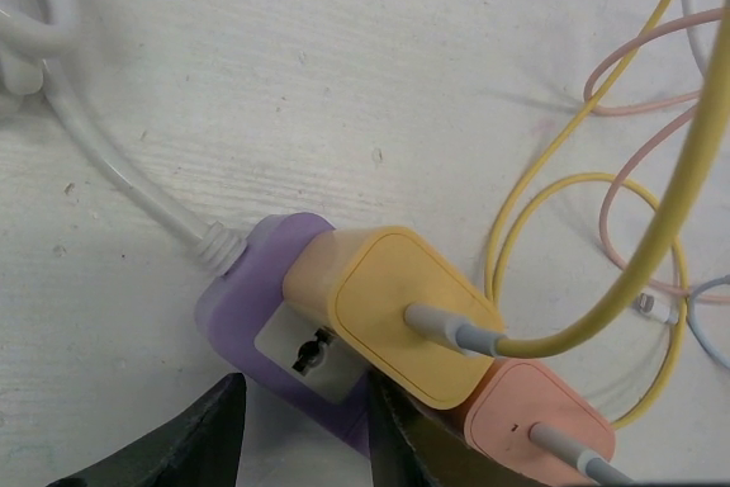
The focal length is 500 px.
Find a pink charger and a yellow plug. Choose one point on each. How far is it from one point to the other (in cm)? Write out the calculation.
Pink charger: at (520, 393), depth: about 11.4 cm
Yellow plug: at (356, 279), depth: about 10.0 cm
Gap across the image: about 4.6 cm
Depth gap = 11.4 - 10.0 = 1.4 cm
Total distance = sqrt(gap across the image^2 + depth gap^2) = sqrt(4.6^2 + 1.4^2) = 4.8 cm
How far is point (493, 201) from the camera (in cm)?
19.2
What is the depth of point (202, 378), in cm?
16.2
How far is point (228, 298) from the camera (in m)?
0.136
